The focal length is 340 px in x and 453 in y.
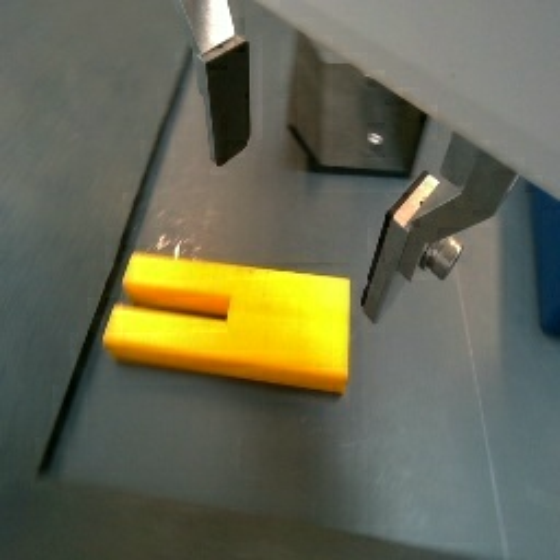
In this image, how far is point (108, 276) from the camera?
24.3 centimetres

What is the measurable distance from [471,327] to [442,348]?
0.025 metres

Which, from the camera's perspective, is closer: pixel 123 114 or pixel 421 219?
pixel 421 219

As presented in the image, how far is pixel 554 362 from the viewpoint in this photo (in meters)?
0.216

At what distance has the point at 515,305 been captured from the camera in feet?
0.769

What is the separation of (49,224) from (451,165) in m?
0.237

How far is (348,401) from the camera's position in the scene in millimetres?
209

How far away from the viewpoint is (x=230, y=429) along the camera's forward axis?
204 millimetres

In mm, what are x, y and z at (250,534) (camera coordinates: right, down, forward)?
(-11, 91, 164)

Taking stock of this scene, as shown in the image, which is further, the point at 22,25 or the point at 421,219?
the point at 22,25

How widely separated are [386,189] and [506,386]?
0.459 feet

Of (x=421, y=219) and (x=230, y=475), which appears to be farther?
(x=230, y=475)

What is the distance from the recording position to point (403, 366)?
218 millimetres

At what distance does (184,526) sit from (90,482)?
6.7 centimetres

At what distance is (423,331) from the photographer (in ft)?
0.748

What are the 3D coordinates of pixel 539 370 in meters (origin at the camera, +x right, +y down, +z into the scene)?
(0.167, 0.042, 0.213)

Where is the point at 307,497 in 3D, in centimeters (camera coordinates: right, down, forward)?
(1.9, 8.8, 18.6)

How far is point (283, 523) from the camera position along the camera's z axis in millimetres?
173

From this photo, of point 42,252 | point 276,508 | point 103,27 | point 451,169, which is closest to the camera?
point 451,169

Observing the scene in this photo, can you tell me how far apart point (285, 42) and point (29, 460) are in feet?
1.237

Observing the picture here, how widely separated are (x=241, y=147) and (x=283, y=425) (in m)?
0.122

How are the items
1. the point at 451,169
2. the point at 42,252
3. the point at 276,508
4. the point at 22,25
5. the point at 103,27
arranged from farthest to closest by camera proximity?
the point at 103,27 → the point at 22,25 → the point at 42,252 → the point at 276,508 → the point at 451,169

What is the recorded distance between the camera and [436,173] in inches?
11.54
